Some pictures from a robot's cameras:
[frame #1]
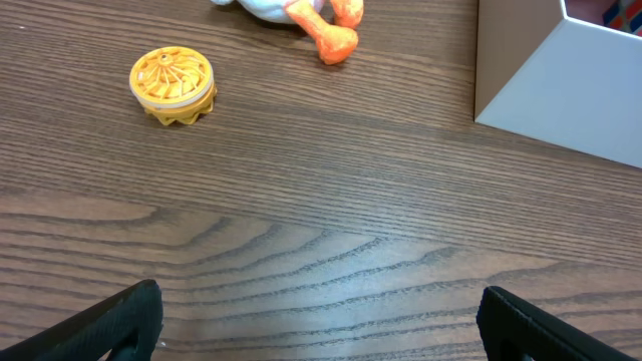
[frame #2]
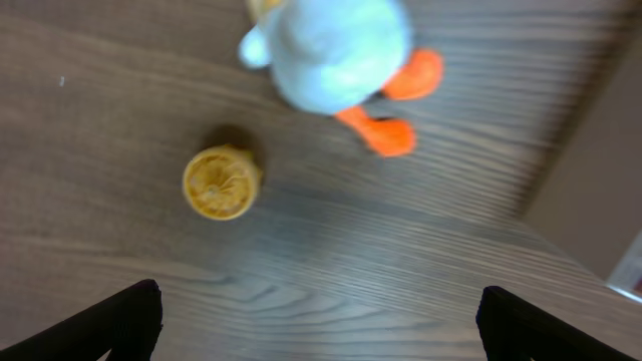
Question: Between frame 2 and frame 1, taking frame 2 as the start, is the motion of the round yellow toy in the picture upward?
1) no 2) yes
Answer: 2

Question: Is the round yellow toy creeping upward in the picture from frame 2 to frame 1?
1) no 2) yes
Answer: 2

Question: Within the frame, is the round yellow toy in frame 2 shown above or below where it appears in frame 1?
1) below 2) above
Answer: 1

